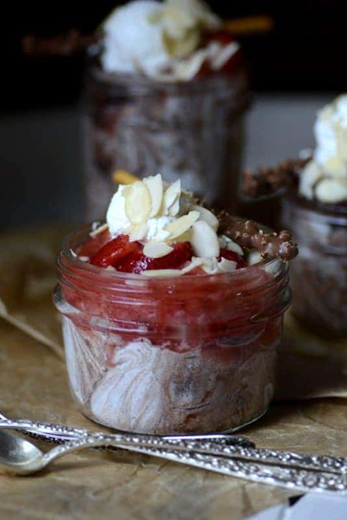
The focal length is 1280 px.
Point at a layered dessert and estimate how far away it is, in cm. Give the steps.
Pixel: (173, 312)
Edges: (155, 176), (186, 431)
Apparent size = √((186 - 155)² + (431 - 176)²) = 257 px
True size ≈ 8.4 cm
Distance = focal length · true size / apparent size = 1280 · 8.4 / 257 = 41.8 cm
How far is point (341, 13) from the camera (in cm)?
84.7
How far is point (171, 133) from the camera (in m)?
0.588
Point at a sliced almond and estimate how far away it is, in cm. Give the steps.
Pixel: (137, 202)
Edges: (136, 181), (139, 223)
Apparent size = √((139 - 136)² + (223 - 181)²) = 42 px
True size ≈ 1.4 cm
Distance = focal length · true size / apparent size = 1280 · 1.4 / 42 = 42.7 cm
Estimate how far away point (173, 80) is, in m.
0.586
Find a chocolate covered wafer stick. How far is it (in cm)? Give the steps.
Pixel: (88, 40)
Edges: (23, 48), (273, 23)
Apparent size = √((273 - 23)² + (48 - 23)²) = 251 px
True size ≈ 12.2 cm
Distance = focal length · true size / apparent size = 1280 · 12.2 / 251 = 62.2 cm
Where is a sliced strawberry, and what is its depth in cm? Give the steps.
Pixel: (156, 263)
Edges: (114, 266), (193, 253)
Apparent size = √((193 - 114)² + (266 - 253)²) = 80 px
True size ≈ 2.6 cm
Distance = focal length · true size / apparent size = 1280 · 2.6 / 80 = 41.6 cm
